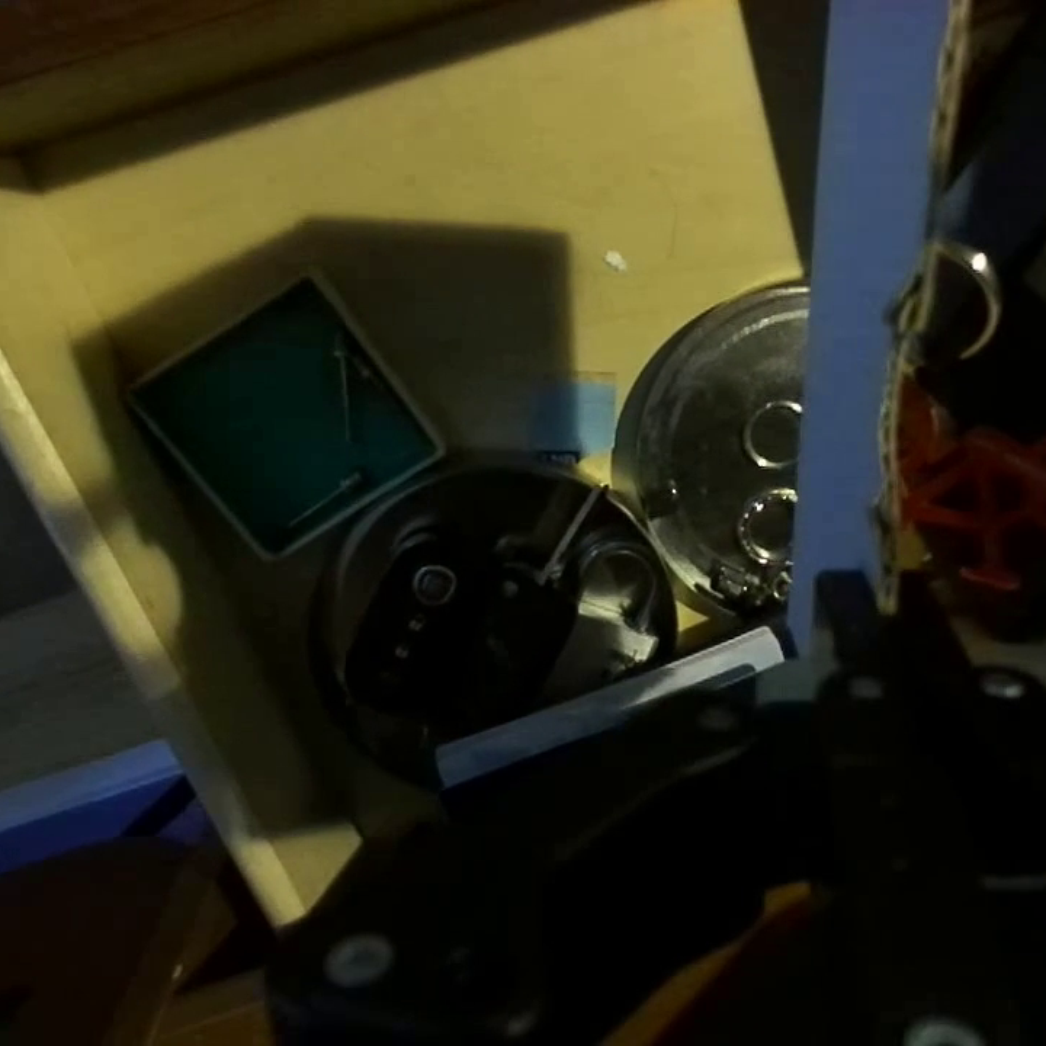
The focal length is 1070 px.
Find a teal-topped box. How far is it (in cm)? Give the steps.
Position in the image: (281, 411)
Edge pixels: (223, 329), (347, 514)
Size in pixels = √((347 − 223)² + (514 − 329)²) = 223 px
Actual size ≈ 7.0 cm
Distance = focal length × actual size / size in pixels = 1070 × 7.0 / 223 = 33.6 cm
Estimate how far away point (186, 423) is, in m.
0.342
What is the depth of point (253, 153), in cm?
32.7
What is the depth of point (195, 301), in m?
0.339
